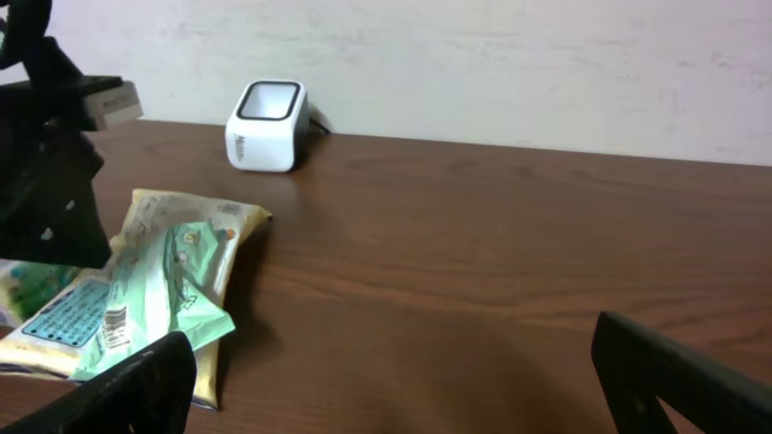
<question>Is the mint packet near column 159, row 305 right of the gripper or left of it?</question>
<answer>To center on the mint packet near column 159, row 305, the arm must translate left.</answer>
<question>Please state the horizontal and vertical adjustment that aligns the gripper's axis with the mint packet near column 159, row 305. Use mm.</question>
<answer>To line the gripper up with the mint packet near column 159, row 305 in its own frame, it should move 146mm to the left and 88mm down.</answer>
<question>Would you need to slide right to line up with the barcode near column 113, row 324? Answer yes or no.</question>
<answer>No</answer>
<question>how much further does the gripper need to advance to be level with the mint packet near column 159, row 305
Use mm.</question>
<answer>The forward distance from the fingertips along the gripper's axis to the mint packet near column 159, row 305 is 134mm.</answer>
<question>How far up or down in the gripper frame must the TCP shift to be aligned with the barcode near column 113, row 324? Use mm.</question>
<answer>The up/down offset of the barcode near column 113, row 324 from the tool axis, in the gripper's own frame, is 91mm down.</answer>
